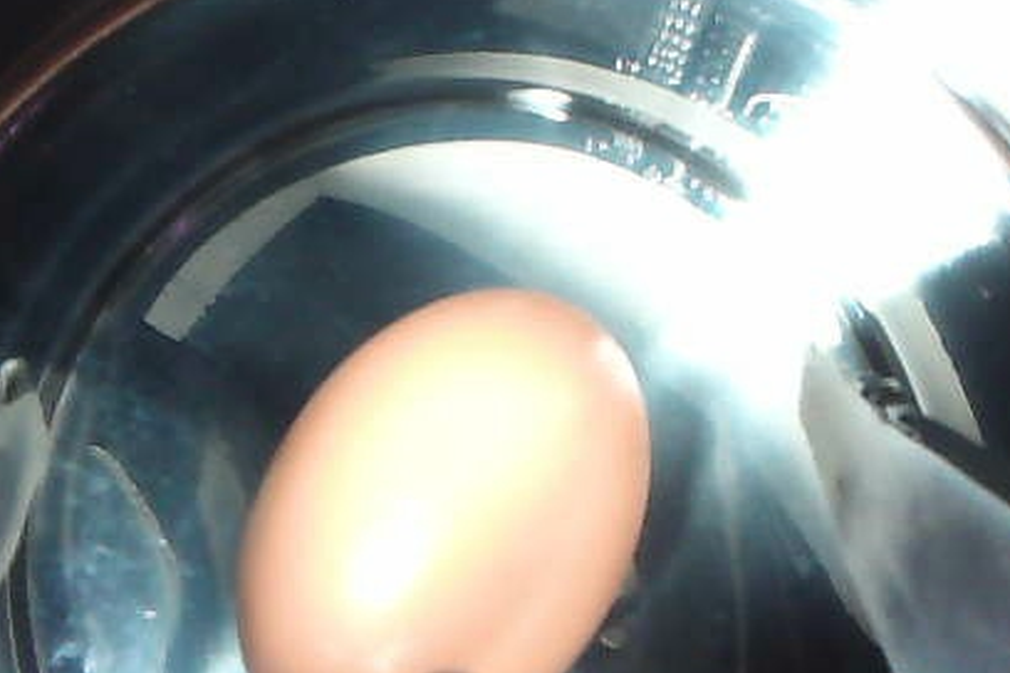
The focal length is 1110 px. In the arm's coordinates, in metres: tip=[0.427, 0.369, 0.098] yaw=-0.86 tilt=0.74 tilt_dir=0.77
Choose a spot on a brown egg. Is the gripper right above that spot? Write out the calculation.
Brown egg: at (451, 518)
Spot straight below the gripper: (432, 395)
Error right in the picture ≈ 0.003 m
Error up in the picture ≈ -0.015 m
Picture right, in the arm's axes = (cos(yaw), sin(yaw)) = (cos(-0.86), sin(-0.86)) = (0.652, -0.758)
Picture up, in the arm's axes = (-sin(yaw), cos(yaw)) = (0.758, 0.652)
Move = error right · picture right + error up · picture up = 0.003 · (0.652, -0.758) + (-0.015) · (0.758, 0.652) = (-0.009, -0.012) m
Goal = tip + move = (0.427, 0.369) + (-0.009, -0.012) = (0.418, 0.357) m
Length of the move = √((-0.009)² + (-0.012)²) = 0.015 m
Lined up (within 0.02 m)? 0.015 < 0.02, so yes
